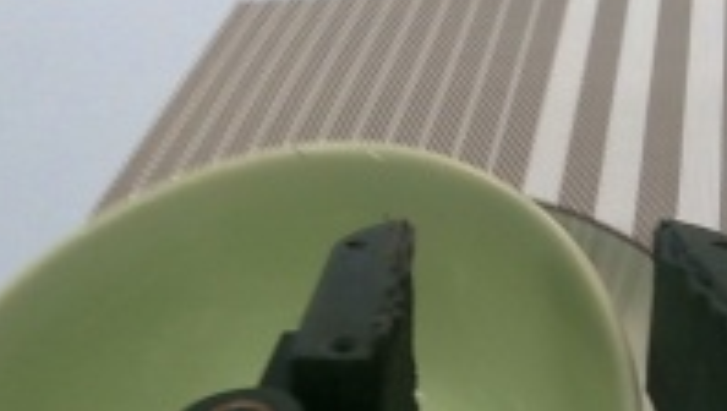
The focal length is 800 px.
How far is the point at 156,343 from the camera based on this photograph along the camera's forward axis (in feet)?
0.548

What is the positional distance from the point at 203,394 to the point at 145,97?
193 mm

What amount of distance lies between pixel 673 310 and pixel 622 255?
0.268 feet

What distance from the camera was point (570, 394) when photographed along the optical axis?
0.128 meters

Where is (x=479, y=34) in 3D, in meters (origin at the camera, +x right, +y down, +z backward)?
(0.044, -0.064, -0.298)

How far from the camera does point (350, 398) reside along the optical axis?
0.073 metres

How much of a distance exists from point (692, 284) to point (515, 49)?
0.697ft

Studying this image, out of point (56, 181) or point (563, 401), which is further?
point (56, 181)

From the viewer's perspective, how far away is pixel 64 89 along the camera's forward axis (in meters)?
0.361

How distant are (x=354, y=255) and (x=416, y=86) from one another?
0.198m

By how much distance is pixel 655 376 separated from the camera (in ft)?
0.323

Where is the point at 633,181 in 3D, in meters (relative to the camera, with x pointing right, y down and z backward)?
(0.078, -0.007, -0.223)

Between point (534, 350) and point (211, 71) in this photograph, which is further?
point (211, 71)

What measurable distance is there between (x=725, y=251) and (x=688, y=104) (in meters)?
0.166

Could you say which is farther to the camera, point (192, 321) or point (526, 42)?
point (526, 42)

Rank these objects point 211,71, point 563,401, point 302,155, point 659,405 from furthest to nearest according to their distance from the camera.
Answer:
point 211,71 → point 302,155 → point 563,401 → point 659,405

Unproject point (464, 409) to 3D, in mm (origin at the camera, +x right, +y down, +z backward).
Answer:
(21, 43, -165)

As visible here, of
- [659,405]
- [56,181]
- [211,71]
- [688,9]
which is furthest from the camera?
[211,71]

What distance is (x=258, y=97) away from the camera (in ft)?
1.027

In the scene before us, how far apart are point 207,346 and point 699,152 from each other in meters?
0.148

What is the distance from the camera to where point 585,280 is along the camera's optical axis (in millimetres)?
94

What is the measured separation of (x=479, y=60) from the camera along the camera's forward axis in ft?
0.942

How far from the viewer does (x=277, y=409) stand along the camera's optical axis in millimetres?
71
